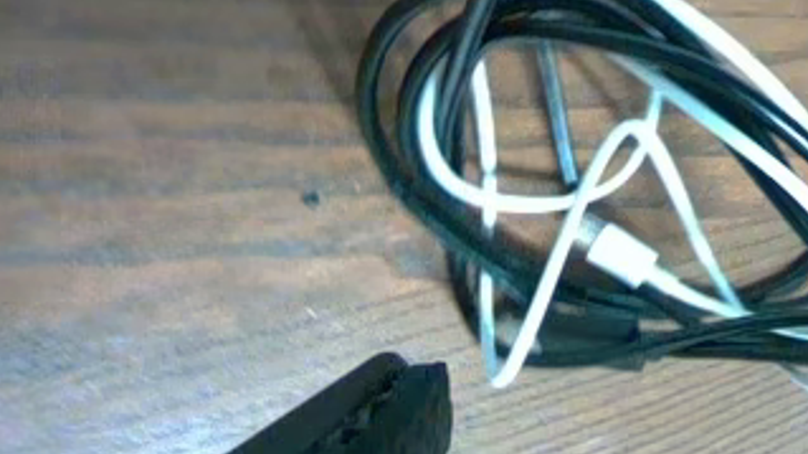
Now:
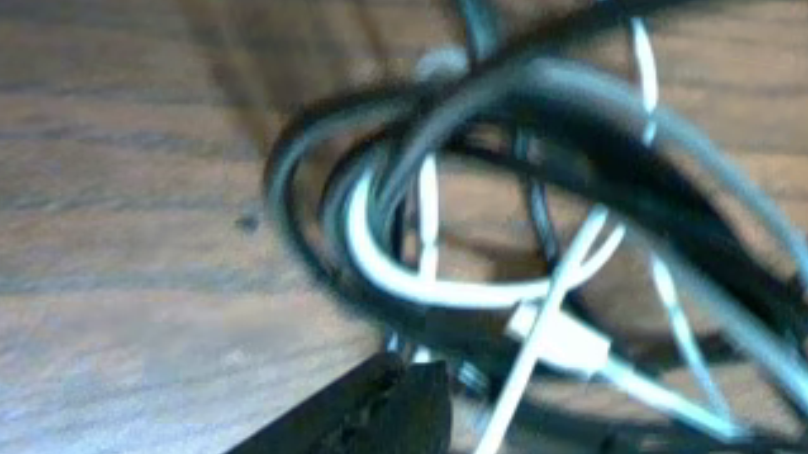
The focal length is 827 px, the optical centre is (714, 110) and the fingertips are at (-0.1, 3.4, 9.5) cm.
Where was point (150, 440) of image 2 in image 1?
[246, 382]
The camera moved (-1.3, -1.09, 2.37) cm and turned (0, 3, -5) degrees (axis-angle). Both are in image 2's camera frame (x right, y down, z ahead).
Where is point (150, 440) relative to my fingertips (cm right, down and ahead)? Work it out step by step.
Same point in image 1: (246, 382)
Lens distortion: small
Corrected for the turn = (246, 382) rotated by (0, -3, 5) degrees = (164, 346)
Parallax in y = 346 − 440 = -94 px
Pixels from centre = 346 − 110 = 236 px
Depth = (focal length × move down − pixels from centre × move ahead) / parallax = (827 × (-1.09) − 236 × 2.37) / (-94) = (-901.43 − 559.32) / (-94) = -1460.75 / (-94) = 15.5 cm
Right of the camera ≈ -10.7 cm
Down from the camera ≈ 6.3 cm
From the fingertips = (right, down, depth) − fingertips = (-10.7, 6.3, 15.5) − (-0.1, 3.4, 9.5) = (-10.6, 2.9, 6.0) cm
Would closing now pinch that exact spot? no
